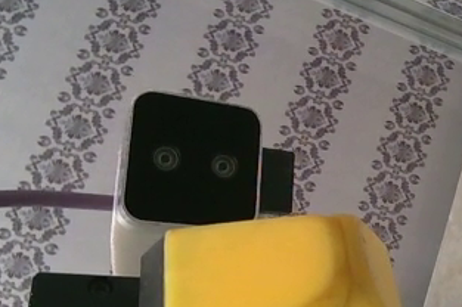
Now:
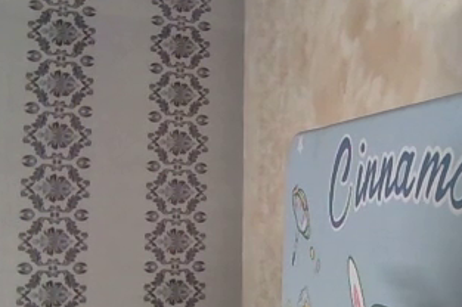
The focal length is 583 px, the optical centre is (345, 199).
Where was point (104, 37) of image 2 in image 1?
[355, 90]
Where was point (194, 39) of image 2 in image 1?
[426, 109]
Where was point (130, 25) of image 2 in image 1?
[379, 85]
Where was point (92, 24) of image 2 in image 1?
[350, 77]
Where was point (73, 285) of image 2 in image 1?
hidden
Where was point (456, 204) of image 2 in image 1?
out of view
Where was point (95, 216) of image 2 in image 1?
hidden
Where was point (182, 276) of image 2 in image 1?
out of view
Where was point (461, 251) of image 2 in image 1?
out of view
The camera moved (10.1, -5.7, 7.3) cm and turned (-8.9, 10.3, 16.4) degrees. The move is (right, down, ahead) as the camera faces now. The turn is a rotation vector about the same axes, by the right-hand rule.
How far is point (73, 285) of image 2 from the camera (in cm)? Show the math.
Match in image 1: hidden, so can't triangulate
Depth ≈ 64.9 cm
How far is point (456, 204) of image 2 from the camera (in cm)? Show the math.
Match in image 1: out of view, so can't triangulate
Depth ≈ 9.9 cm
